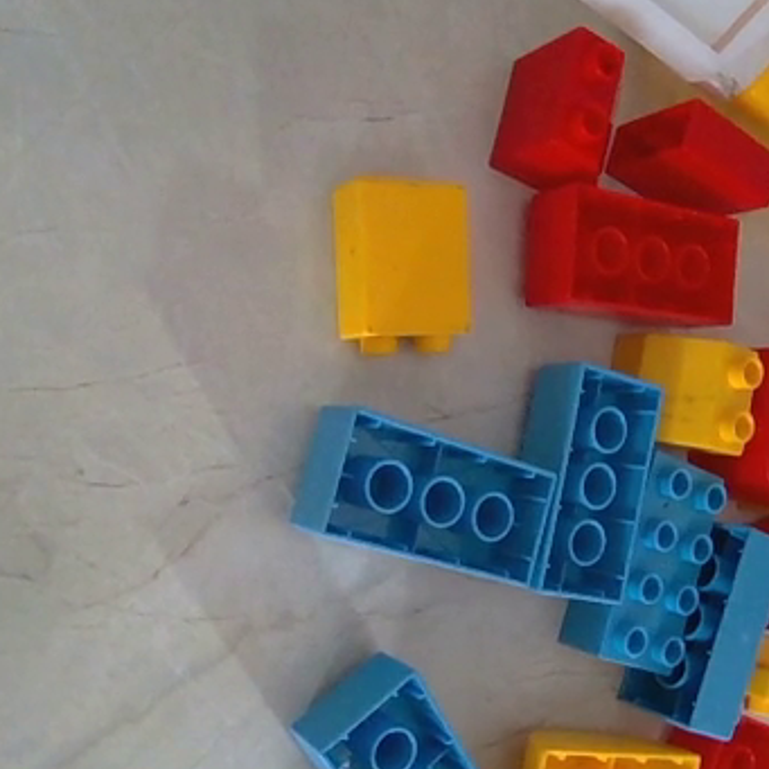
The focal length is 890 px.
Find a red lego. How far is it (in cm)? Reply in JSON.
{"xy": [555, 122], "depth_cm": 22.5}
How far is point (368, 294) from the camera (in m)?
0.216
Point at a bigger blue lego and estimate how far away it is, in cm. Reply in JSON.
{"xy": [375, 736], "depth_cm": 21.9}
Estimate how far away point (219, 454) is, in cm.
21.6
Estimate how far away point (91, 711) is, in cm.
20.7
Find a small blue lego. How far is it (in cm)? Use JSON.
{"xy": [591, 427], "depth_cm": 24.4}
